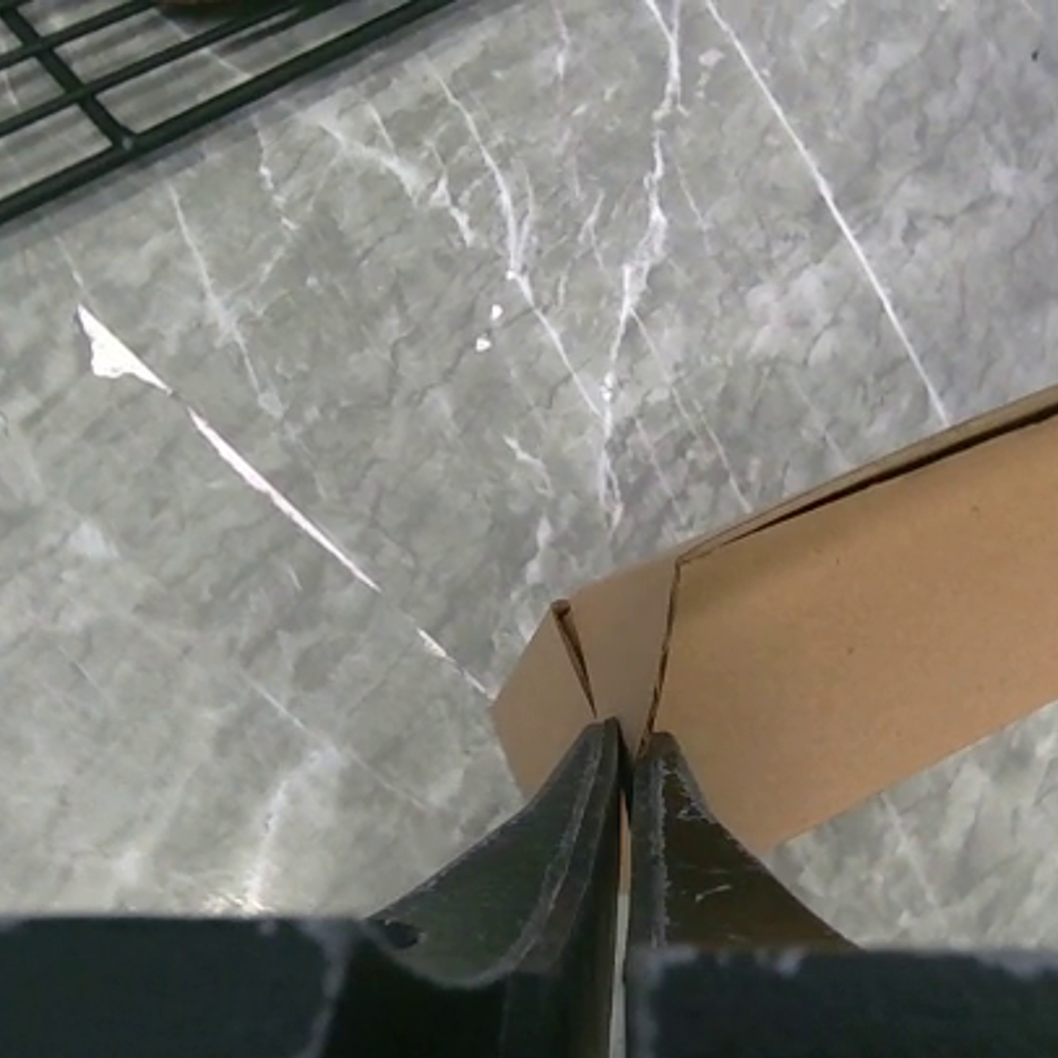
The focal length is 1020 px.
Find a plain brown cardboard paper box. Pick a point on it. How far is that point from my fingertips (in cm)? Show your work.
Where the fingertips would meet: pixel (633, 753), depth ≈ 14.9 cm
Plain brown cardboard paper box: pixel (866, 626), depth ≈ 17.3 cm
Ahead = object depth - fingertip depth = 17.3 - 14.9 = 2.4 cm
Right of the fingertips ≈ 3.8 cm
Down from the fingertips ≈ -1.9 cm
Straight-line distance = sqrt(ahead^2 + right^2 + down^2) = sqrt(2.4^2 + 3.8^2 + (-1.9)^2) = 4.9 cm
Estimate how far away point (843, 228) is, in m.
0.320
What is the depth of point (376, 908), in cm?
23.2
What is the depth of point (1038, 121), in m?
0.356
